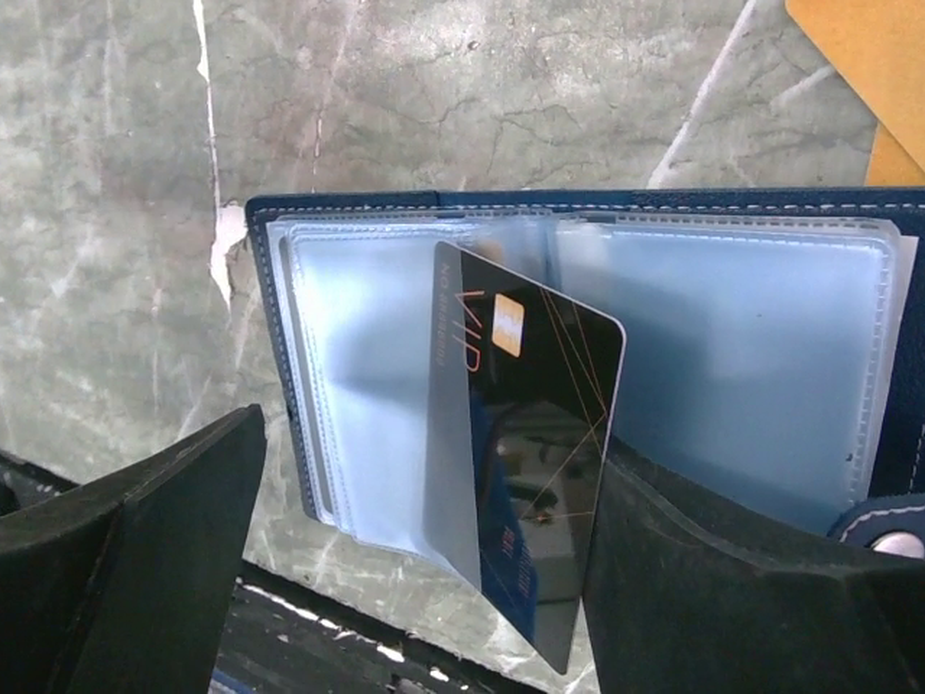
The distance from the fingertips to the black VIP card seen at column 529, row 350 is 1.5 inches.
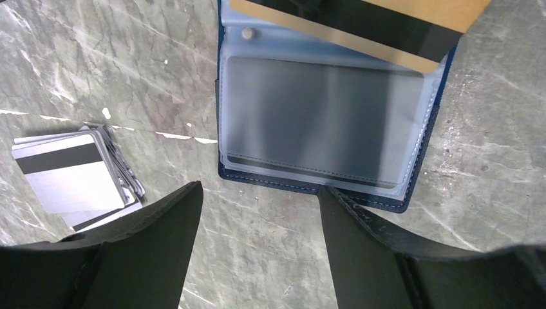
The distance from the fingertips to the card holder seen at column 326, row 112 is 2.1 inches.
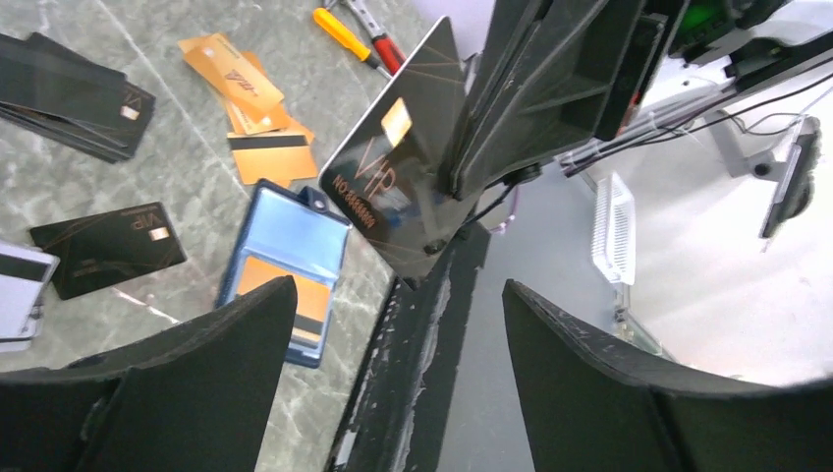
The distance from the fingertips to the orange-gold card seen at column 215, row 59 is 14.6 inches.
